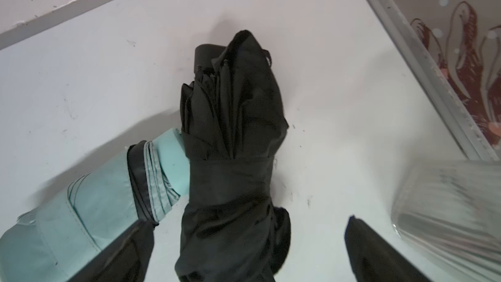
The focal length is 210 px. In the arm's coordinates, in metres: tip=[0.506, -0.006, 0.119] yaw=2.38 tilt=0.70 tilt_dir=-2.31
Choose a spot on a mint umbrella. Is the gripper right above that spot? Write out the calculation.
Mint umbrella: pixel (62, 226)
Going straight down, the gripper lands at: (249, 210)
Gap right in the picture ~ -0.145 m
Gap up in the picture ~ -0.018 m
Picture right, in the arm's axes = (cos(yaw), sin(yaw)) = (cos(2.38), sin(2.38)) = (-0.724, 0.690)
Picture up, in the arm's axes = (-sin(yaw), cos(yaw)) = (-0.690, -0.724)
Move = gap right * picture right + gap up * picture up = -0.145 * (-0.724, 0.690) + (-0.018) * (-0.690, -0.724) = (0.117, -0.087) m
Target = tip + move = (0.506, -0.006) + (0.117, -0.087) = (0.623, -0.093) m
Distance to move = sqrt(0.117**2 + (-0.087)**2) = 0.146 m
Lined up (within 0.02 m)? 0.146 >= 0.02, so no
